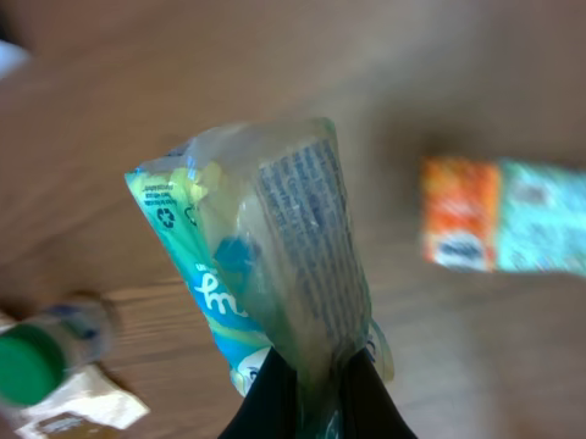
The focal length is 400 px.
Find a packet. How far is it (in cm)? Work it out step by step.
Pixel: (523, 217)
Endpoints: (547, 271), (560, 168)
Span in pixels = √((560 − 547)² + (271 − 168)²) = 104 px
Actual span ≈ 7.2 cm
Depth = focal length × actual span / span in pixels = 400 × 7.2 / 104 = 27.7 cm
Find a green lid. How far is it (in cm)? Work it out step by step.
Pixel: (23, 360)
Endpoints: (3, 334), (45, 397)
Span in pixels = √((45 − 3)² + (397 − 334)²) = 76 px
Actual span ≈ 6.1 cm
Depth = focal length × actual span / span in pixels = 400 × 6.1 / 76 = 32.1 cm
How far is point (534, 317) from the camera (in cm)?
31.2
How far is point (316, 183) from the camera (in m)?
0.079
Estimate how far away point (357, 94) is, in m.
0.293
